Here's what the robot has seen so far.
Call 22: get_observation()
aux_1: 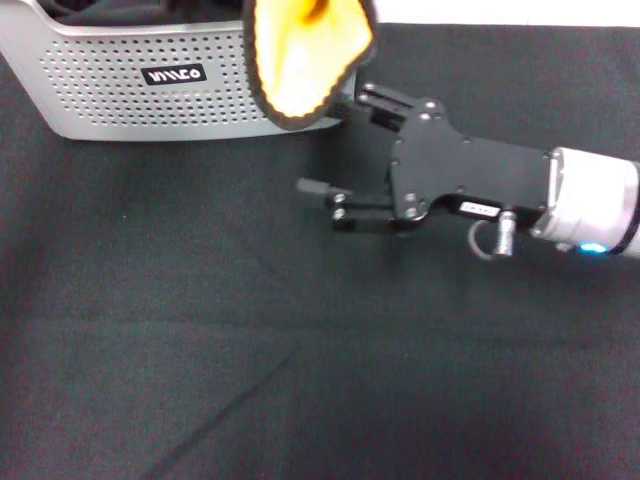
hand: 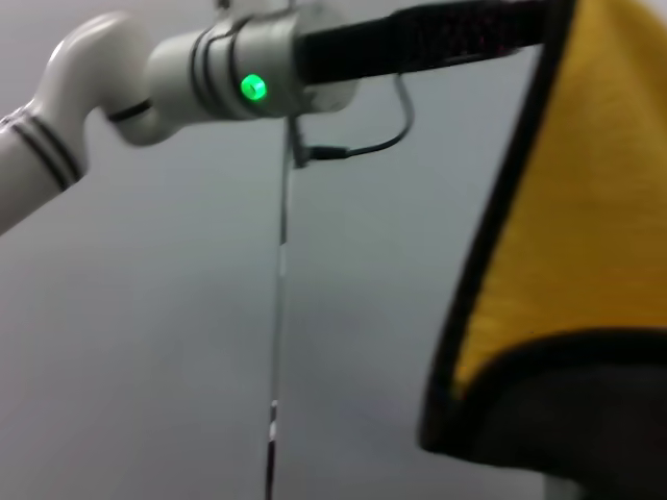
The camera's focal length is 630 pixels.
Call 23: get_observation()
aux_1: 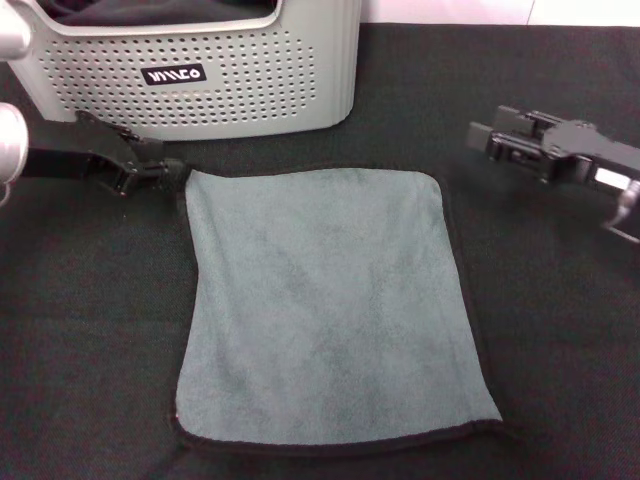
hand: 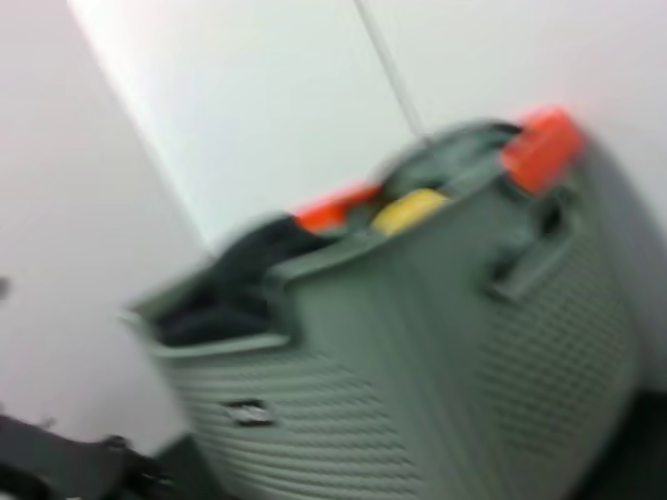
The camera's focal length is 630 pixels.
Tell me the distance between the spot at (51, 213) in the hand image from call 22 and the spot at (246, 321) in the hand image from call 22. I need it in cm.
23.8 cm

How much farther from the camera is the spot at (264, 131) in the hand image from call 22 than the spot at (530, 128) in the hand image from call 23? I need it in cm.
29.4 cm

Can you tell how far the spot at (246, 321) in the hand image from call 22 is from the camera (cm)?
67.8 cm

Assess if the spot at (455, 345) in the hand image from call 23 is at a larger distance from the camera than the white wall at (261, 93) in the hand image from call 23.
No

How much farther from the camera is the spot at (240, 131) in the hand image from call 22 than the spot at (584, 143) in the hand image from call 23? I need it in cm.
28.1 cm

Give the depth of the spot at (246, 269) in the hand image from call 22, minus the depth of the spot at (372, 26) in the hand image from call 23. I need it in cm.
16.1 cm

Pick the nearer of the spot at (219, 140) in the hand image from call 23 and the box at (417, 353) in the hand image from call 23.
The box at (417, 353) in the hand image from call 23

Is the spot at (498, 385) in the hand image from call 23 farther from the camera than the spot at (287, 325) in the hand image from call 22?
No

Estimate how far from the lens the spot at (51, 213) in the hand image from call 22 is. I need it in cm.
68.0 cm

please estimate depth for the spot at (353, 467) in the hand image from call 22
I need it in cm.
67.0 cm

